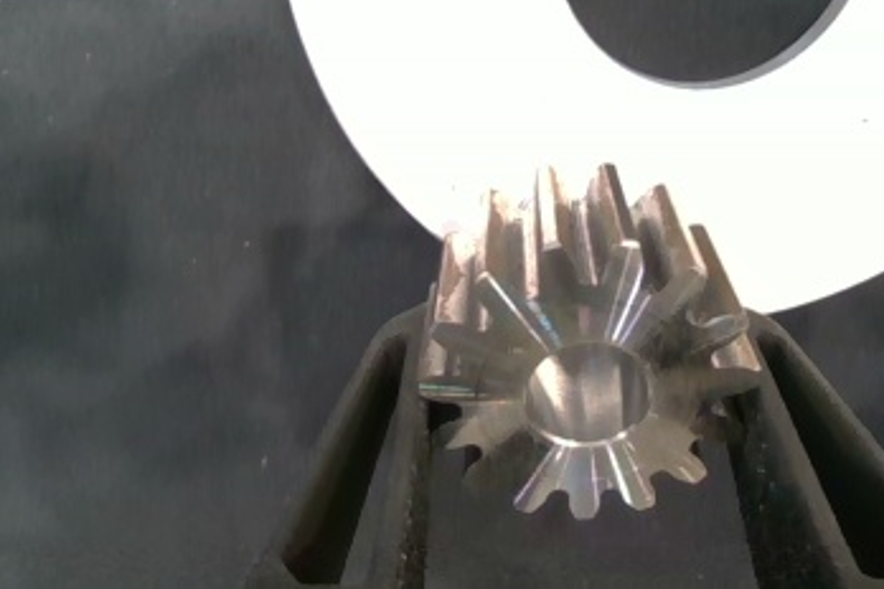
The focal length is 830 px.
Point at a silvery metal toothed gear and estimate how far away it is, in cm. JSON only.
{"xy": [590, 354], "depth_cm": 10.0}
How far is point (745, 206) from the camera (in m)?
0.148
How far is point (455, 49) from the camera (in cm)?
13.8
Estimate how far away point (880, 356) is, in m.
0.166
